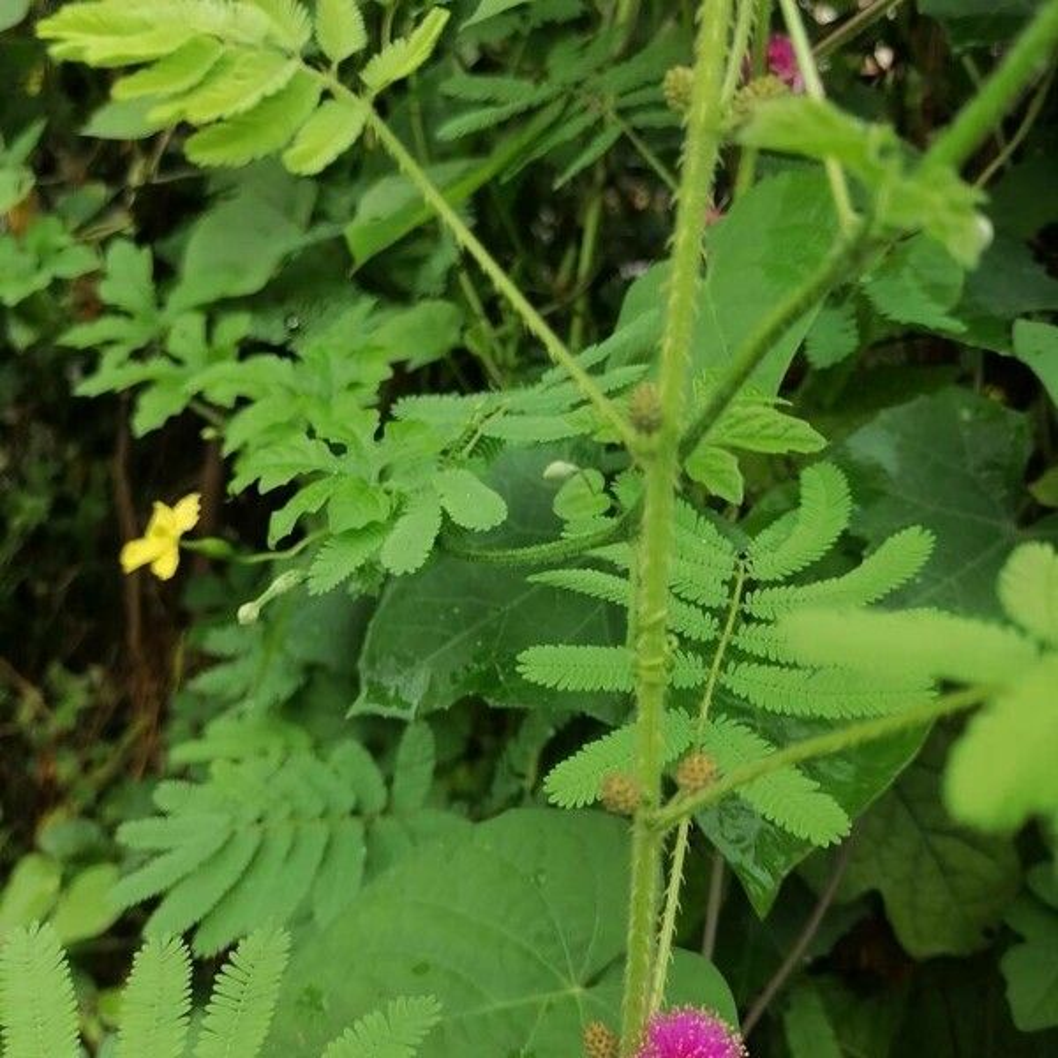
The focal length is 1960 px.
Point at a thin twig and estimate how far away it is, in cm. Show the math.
Position in the image: (801, 940)
Edges: (745, 1035), (852, 840)
Size in the image = √((852 - 745)² + (1035 - 840)²) = 222 px
Actual size ≈ 7.7 cm
Distance = focal length × actual size / size in the image = 1960 × 7.7 / 222 = 68.0 cm
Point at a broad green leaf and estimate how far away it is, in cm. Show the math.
Position in the image: (487, 944)
Edges: (286, 986), (699, 958)
Size in the image = √((699 - 286)² + (986 - 958)²) = 414 px
Actual size ≈ 12.5 cm
Distance = focal length × actual size / size in the image = 1960 × 12.5 / 414 = 59.2 cm
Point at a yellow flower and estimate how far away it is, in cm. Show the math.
Position in the image: (163, 538)
Edges: (131, 572), (196, 492)
Size in the image = √((196 - 131)² + (572 - 492)²) = 103 px
Actual size ≈ 3.6 cm
Distance = focal length × actual size / size in the image = 1960 × 3.6 / 103 = 68.5 cm
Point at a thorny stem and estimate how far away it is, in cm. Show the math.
Position in the image: (686, 824)
Edges: (651, 1011), (739, 563)
Size in the image = √((739 - 651)² + (1011 - 563)²) = 457 px
Actual size ≈ 12.0 cm
Distance = focal length × actual size / size in the image = 1960 × 12.0 / 457 = 51.5 cm
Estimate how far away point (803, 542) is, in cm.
53.9
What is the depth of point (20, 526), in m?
0.91
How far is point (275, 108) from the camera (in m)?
0.51
